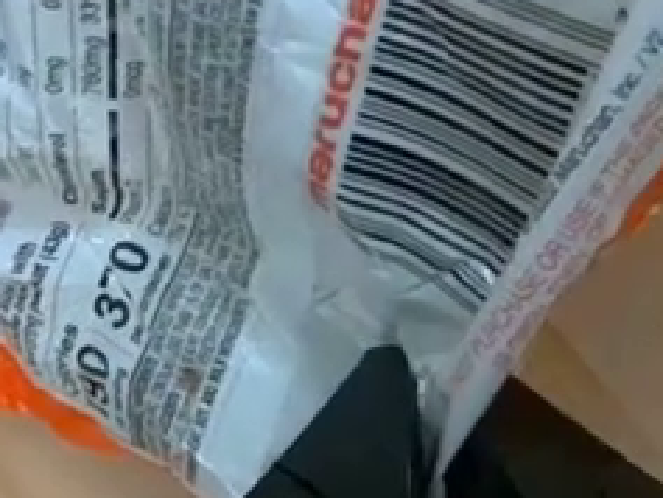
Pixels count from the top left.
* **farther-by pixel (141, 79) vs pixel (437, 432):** 2.6 cm
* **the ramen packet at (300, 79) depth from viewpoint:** 10.1 cm
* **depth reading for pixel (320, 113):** 10.1 cm
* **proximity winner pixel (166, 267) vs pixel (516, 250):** pixel (516, 250)
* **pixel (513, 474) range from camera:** 7.7 cm
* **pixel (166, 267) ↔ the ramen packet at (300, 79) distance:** 3.7 cm
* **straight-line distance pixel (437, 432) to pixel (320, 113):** 3.7 cm
